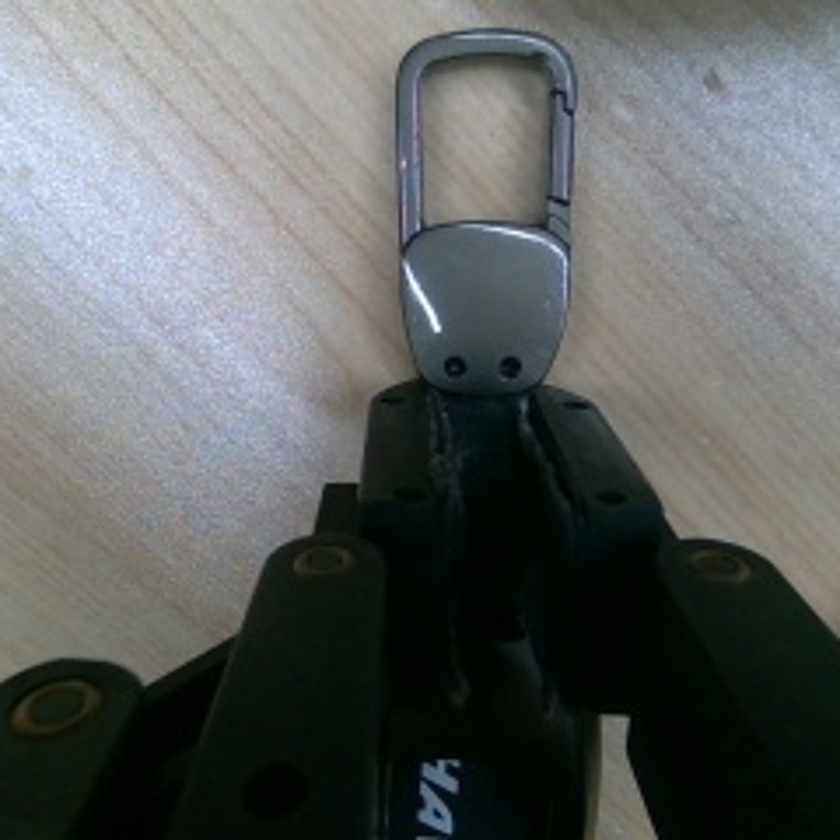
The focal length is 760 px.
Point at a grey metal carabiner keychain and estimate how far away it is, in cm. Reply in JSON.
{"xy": [488, 271], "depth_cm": 8.0}
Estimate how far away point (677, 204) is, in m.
0.10
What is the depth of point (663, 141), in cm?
9.4
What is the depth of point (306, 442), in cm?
10.6
